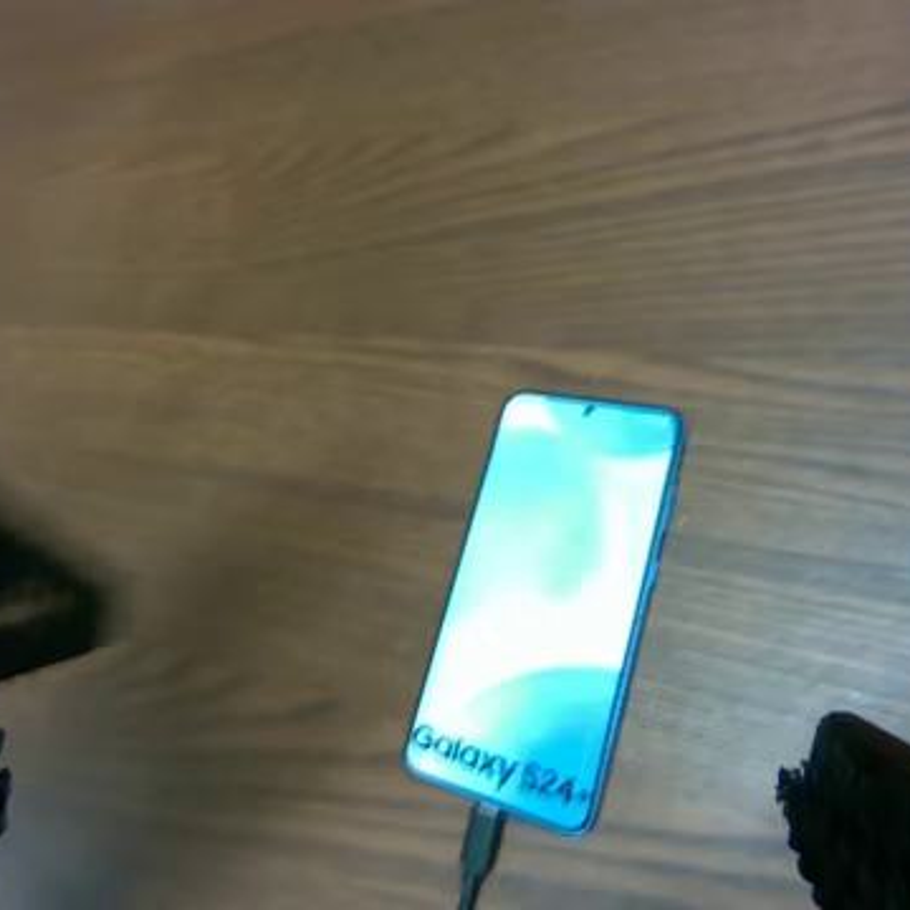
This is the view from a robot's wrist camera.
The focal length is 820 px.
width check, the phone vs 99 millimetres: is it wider no
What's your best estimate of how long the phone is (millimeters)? 156 millimetres
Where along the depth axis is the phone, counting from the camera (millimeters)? 299 millimetres
